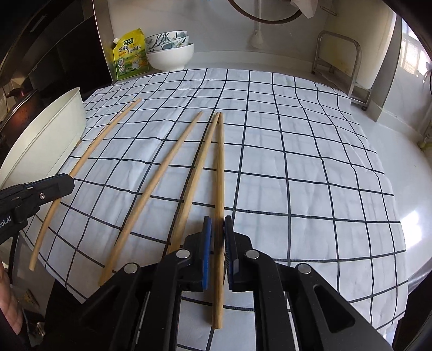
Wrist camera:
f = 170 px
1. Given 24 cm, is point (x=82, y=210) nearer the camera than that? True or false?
True.
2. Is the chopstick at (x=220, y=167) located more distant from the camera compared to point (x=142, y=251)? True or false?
True.
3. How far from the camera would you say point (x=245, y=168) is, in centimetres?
~15.8 cm.
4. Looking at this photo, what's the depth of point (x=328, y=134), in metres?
~0.187 m.
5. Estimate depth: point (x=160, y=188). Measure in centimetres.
~15.0 cm.
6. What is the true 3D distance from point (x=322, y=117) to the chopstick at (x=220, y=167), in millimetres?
~198 mm.
